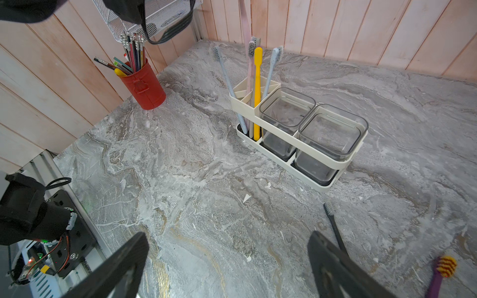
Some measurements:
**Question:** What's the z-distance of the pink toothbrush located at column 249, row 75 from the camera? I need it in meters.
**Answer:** 0.306 m.

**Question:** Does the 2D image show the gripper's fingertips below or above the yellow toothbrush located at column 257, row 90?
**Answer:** Below.

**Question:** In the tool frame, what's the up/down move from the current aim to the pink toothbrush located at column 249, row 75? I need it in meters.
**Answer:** Up: 0.061 m.

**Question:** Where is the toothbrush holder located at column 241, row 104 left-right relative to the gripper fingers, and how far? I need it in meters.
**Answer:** Right: 0.022 m.

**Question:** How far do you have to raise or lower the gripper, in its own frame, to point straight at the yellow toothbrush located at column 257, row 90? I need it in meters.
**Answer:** Up: 0.039 m.

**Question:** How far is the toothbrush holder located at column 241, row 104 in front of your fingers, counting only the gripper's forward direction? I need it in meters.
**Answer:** 0.261 m.

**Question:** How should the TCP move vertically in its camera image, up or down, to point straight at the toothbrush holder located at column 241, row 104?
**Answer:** Up.

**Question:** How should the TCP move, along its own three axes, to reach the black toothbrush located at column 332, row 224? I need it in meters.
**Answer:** Right: 0.171 m / down: 0.142 m / forward: 0.132 m.

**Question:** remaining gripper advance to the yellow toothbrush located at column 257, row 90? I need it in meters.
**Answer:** 0.256 m.

